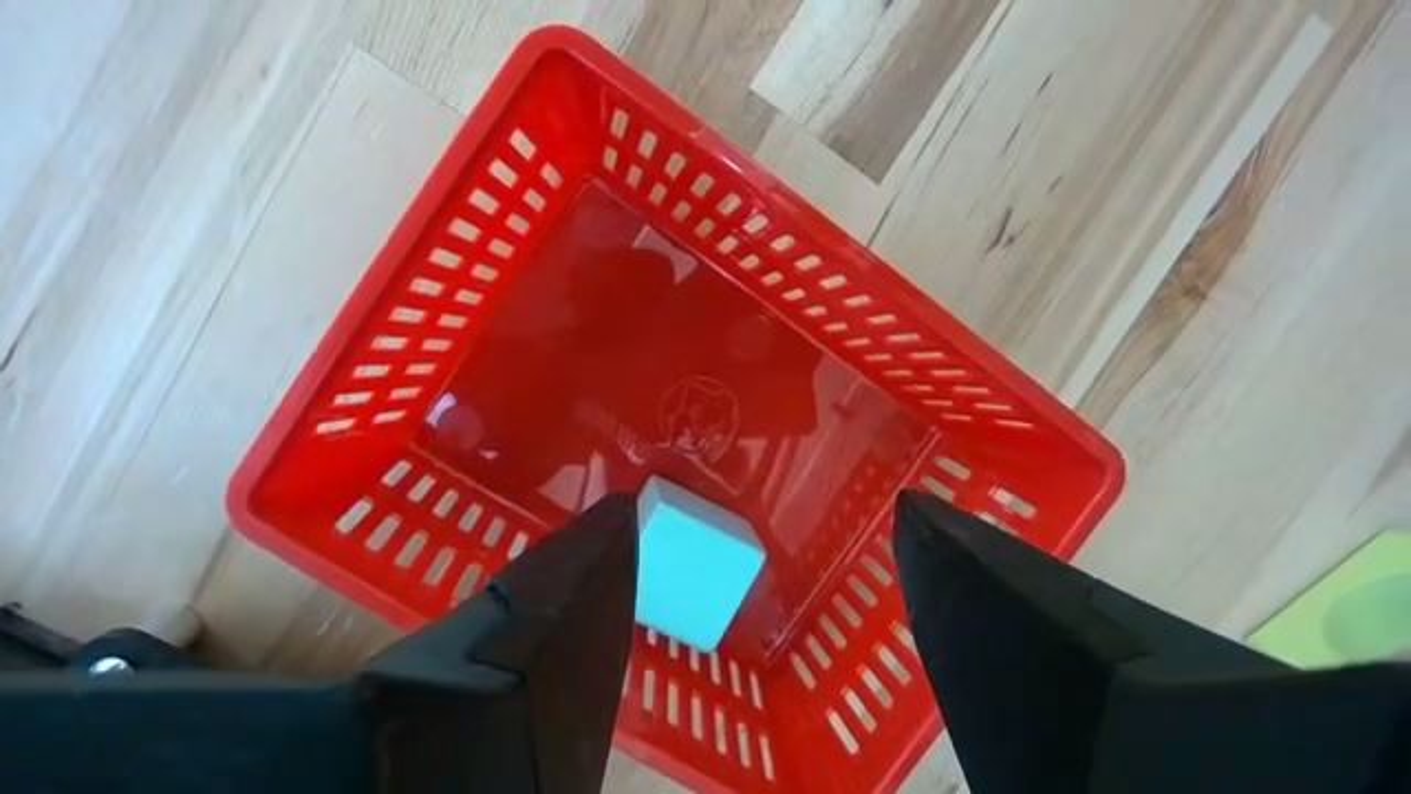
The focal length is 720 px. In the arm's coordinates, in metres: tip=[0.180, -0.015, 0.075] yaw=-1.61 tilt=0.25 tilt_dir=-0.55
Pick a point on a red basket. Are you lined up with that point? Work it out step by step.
Red basket: at (378, 387)
Where the gripper would land: (708, 428)
Offset right in the picture ≈ -0.077 m
Offset up in the picture ≈ 0.017 m
Picture right, in the arm's axes = (cos(yaw), sin(yaw)) = (cos(-1.61), sin(-1.61)) = (-0.039, -0.999)
Picture up, in the arm's axes = (-sin(yaw), cos(yaw)) = (0.999, -0.039)
Move = offset right × picture right + offset up × picture up = -0.077 × (-0.039, -0.999) + 0.017 × (0.999, -0.039) = (0.020, 0.076) m
New position = tip + move = (0.180, -0.015) + (0.020, 0.076) = (0.200, 0.061) m
Distance to move = √(0.020² + 0.076²) = 0.079 m
Lined up (within 0.02 m)? 0.079 ≥ 0.02, so no
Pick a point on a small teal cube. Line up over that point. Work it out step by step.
Small teal cube: at (695, 565)
Where the gripper would land: (708, 428)
Offset right in the picture ≈ -0.007 m
Offset up in the picture ≈ -0.029 m
Picture right, in the arm's axes = (cos(yaw), sin(yaw)) = (cos(-1.61), sin(-1.61)) = (-0.039, -0.999)
Picture up, in the arm's axes = (-sin(yaw), cos(yaw)) = (0.999, -0.039)
Move = offset right × picture right + offset up × picture up = -0.007 × (-0.039, -0.999) + (-0.029) × (0.999, -0.039) = (-0.029, 0.008) m
New position = tip + move = (0.180, -0.015) + (-0.029, 0.008) = (0.151, -0.007) m
Distance to move = √((-0.029)² + 0.008²) = 0.030 m
Lined up before the move (within 0.02 m)? 0.030 ≥ 0.02, so no
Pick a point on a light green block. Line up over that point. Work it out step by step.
Light green block: at (1348, 601)
Where the gripper would land: (708, 428)
Offset right in the picture ≈ 0.220 m
Offset up in the picture ≈ -0.066 m
Picture right, in the arm's axes = (cos(yaw), sin(yaw)) = (cos(-1.61), sin(-1.61)) = (-0.039, -0.999)
Picture up, in the arm's axes = (-sin(yaw), cos(yaw)) = (0.999, -0.039)
Move = offset right × picture right + offset up × picture up = 0.220 × (-0.039, -0.999) + (-0.066) × (0.999, -0.039) = (-0.075, -0.217) m
New position = tip + move = (0.180, -0.015) + (-0.075, -0.217) = (0.105, -0.232) m
Distance to move = √((-0.075)² + (-0.217)²) = 0.230 m
Lined up before the move (within 0.02 m)? 0.230 ≥ 0.02, so no
